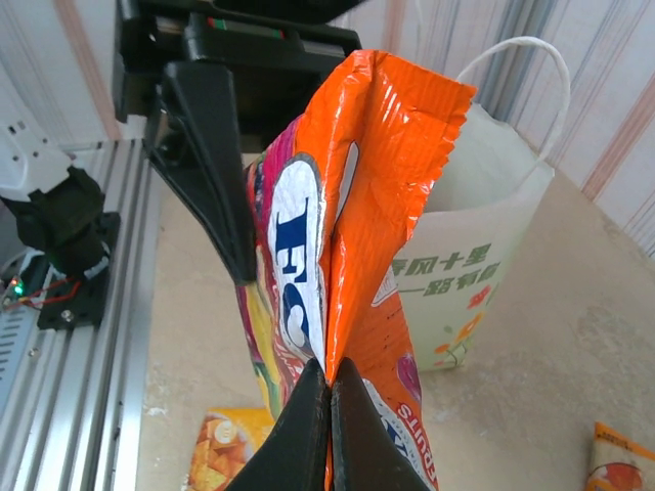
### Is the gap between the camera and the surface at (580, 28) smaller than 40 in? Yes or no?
Yes

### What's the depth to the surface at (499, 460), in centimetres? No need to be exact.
The camera is 39 cm from the surface at (499, 460).

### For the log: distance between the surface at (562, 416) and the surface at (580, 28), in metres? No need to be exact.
It comes to 0.61 m.

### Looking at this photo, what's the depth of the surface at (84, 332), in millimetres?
Maybe 475 mm.

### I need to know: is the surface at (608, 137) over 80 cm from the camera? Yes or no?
No

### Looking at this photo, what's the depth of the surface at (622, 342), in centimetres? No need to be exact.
The surface at (622, 342) sits about 49 cm away.

